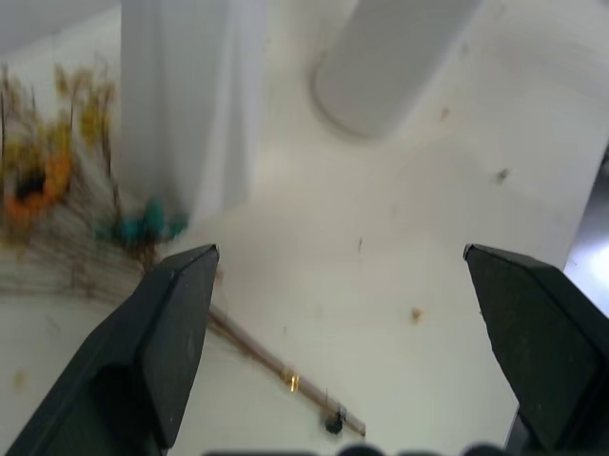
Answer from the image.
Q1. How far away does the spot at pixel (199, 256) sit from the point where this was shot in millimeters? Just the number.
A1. 93

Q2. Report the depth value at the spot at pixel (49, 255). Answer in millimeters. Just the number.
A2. 197

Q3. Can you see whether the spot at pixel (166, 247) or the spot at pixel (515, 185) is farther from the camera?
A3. spot at pixel (515, 185)

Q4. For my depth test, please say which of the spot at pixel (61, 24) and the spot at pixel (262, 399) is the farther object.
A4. spot at pixel (61, 24)

